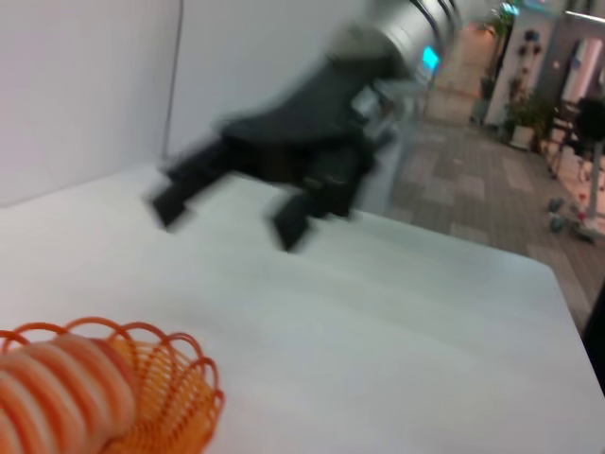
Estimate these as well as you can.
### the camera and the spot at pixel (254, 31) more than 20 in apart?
Yes

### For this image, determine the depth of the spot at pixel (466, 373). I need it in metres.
0.502

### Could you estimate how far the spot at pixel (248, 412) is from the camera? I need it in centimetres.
39.8

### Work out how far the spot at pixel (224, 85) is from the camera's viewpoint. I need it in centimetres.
87.1

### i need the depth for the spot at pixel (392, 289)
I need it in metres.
0.629

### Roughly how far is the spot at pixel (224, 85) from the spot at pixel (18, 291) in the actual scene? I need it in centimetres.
49.8

